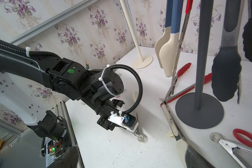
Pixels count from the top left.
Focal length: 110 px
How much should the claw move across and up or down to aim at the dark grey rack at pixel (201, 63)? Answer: right: 16.6 cm and up: 3.1 cm
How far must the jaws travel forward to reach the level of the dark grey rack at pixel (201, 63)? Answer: 19.2 cm
